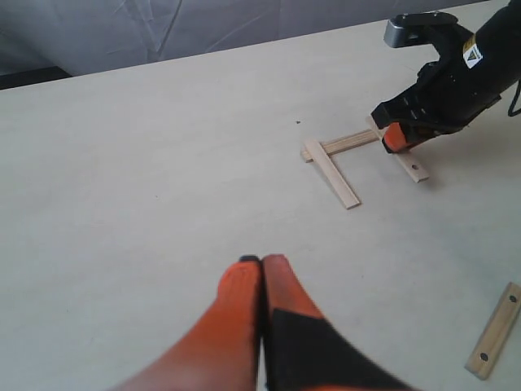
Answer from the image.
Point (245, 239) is 0.000 m above the work surface.
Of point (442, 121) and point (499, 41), point (499, 41) is higher.
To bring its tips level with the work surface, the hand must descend 0.290 m.
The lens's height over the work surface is 0.403 m.
